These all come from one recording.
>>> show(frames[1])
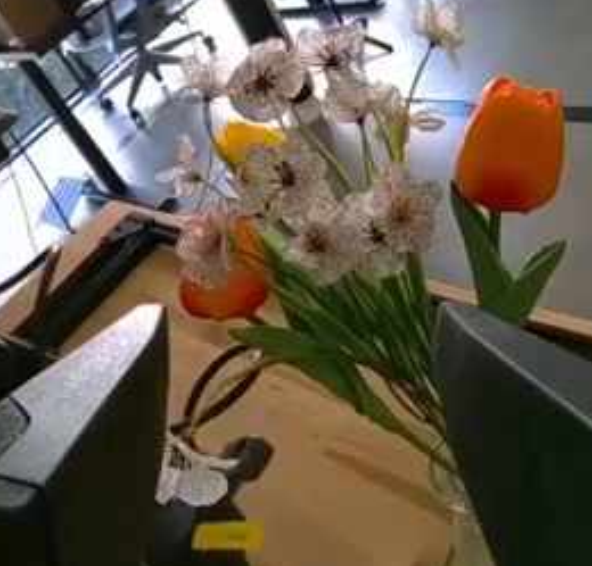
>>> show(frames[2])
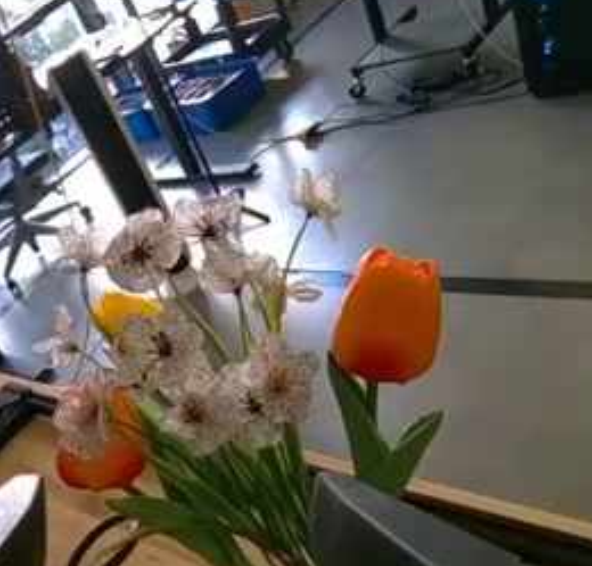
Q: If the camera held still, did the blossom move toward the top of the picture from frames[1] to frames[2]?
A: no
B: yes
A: A
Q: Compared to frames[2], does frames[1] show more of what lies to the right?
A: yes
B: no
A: B
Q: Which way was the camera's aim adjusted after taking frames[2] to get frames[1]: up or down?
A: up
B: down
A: B
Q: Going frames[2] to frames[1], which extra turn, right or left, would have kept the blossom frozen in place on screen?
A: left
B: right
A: B
